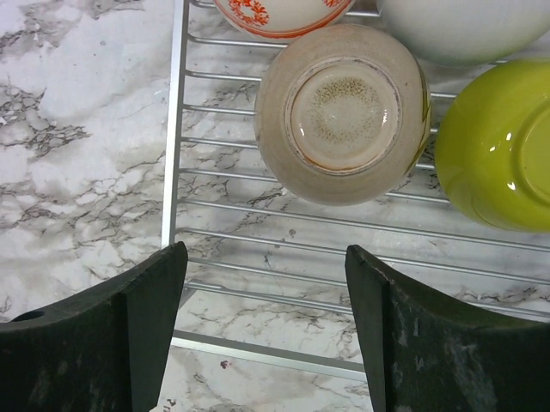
Under 60 centimeters from the camera, pixel (81,148)? Answer: Yes
Can you tell how far the upside-down beige bowl near (344,112) is from the camera? Use a full sentence. Answer: Along the camera's viewing axis, the upside-down beige bowl near (344,112) is 17.1 centimeters out.
What's the front-to-back distance from pixel (172,72) to the rack bars near (258,240), relative to the camera? Use a full sentence. Answer: The rack bars near (258,240) sits deeper in the scene than pixel (172,72), by 8.2 centimeters.
Which object has the greater depth, pixel (269,57) or the white bowl near (464,26)? Use a full sentence. Answer: Checking pixel (269,57) against the white bowl near (464,26), the farther from the camera turns out to be pixel (269,57).
Of the two, pixel (82,129) and the lime green bowl near (494,158), which is closest to the camera? Use a full sentence. Answer: Comparing pixel (82,129) with the lime green bowl near (494,158), the nearer to the camera is the lime green bowl near (494,158).
Of pixel (145,88) and pixel (502,178), which is a longer way from the camera? Use a full sentence. Answer: Comparing how far pixel (145,88) and pixel (502,178) are from the camera, the farther is pixel (145,88).
